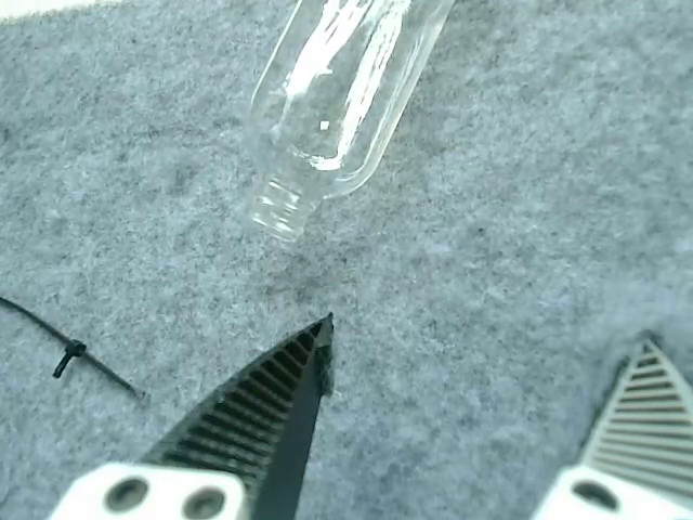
[INFO] which farther the surface at (81, 497) vs the surface at (420, 34): surface at (420, 34)
[INFO] the surface at (158, 223) camera range (centimetres): 18.0
[INFO] 3D distance between the surface at (179, 417) and the surface at (253, 77) (centimetres): 12.4
[INFO] the surface at (158, 223) → the surface at (340, 65) length (centimetres): 8.8
[INFO] measured depth of the surface at (340, 65) (centimetres): 17.5
[INFO] the surface at (179, 417) z-depth (centimetres): 15.7
[INFO] the surface at (253, 77) depth estimate (centimetres): 18.5
